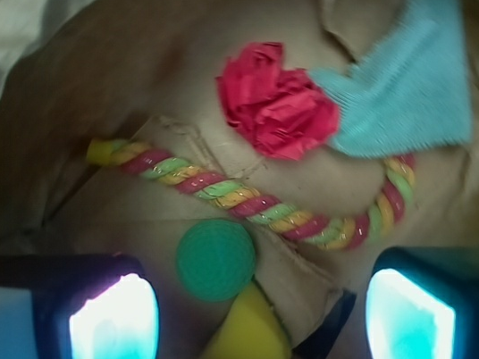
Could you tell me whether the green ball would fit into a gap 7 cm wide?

Yes

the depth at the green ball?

15.3 cm

